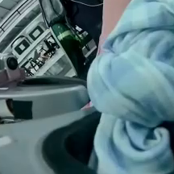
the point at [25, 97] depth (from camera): 12.1 cm
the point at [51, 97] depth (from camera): 12.4 cm
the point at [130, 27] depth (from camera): 6.7 cm
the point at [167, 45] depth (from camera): 6.0 cm
